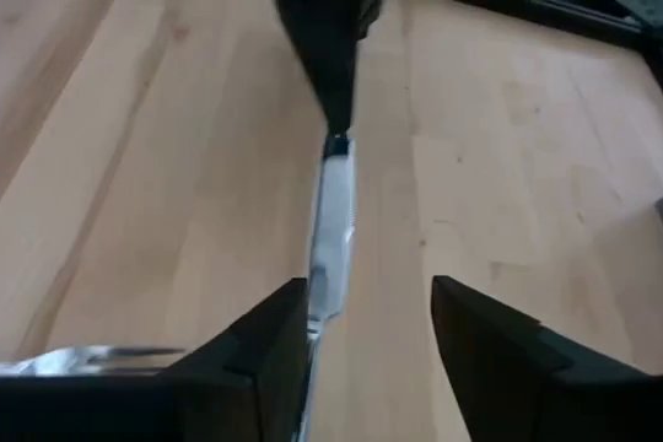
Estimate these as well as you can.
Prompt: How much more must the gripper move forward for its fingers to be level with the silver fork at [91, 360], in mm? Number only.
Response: 45

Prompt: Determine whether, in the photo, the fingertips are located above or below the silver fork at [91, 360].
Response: above

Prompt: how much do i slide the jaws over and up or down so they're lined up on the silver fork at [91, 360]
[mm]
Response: left 117, down 62

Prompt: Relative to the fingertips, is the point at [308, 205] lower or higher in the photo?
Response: higher

